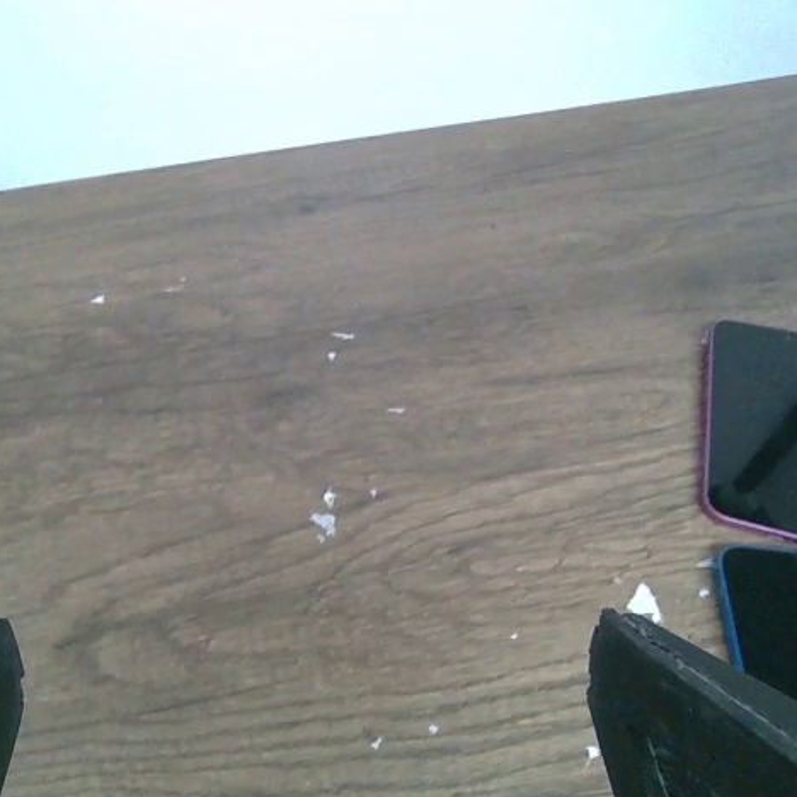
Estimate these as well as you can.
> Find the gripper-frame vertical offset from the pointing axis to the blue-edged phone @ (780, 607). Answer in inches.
down 5.6
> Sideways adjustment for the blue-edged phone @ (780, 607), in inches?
right 8.9
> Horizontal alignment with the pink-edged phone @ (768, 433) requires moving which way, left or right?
right
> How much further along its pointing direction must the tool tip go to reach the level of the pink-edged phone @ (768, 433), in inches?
10.1
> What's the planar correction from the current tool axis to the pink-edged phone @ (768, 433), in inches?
right 10.3 / down 3.6
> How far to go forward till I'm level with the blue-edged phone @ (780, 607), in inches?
6.8
